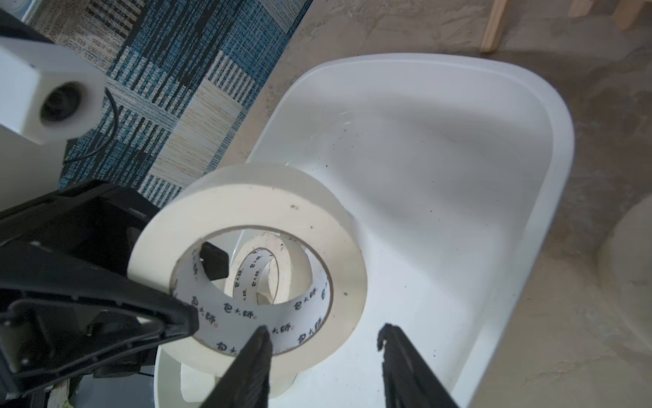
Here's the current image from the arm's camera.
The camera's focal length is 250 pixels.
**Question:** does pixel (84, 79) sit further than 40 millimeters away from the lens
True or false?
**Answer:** True

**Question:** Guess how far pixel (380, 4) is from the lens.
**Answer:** 438 millimeters

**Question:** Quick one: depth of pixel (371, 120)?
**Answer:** 366 millimeters

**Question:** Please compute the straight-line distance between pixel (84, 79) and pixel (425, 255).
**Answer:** 279 millimeters

